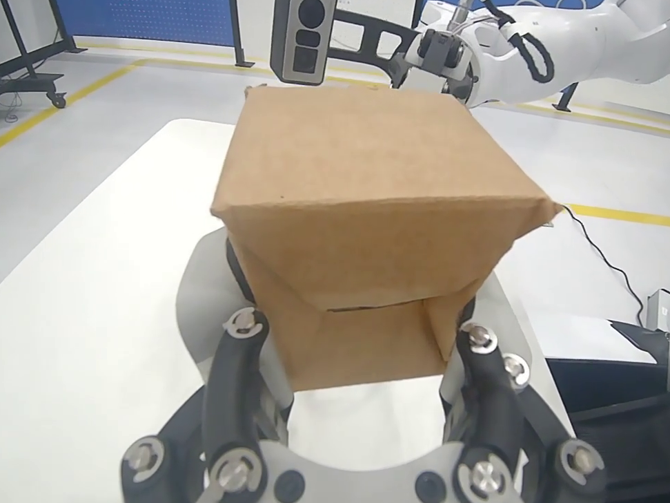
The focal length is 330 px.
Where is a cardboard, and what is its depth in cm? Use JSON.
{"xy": [369, 209], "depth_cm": 7.4}
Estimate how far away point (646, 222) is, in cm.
177.5
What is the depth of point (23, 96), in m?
2.006
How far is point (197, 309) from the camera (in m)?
0.094
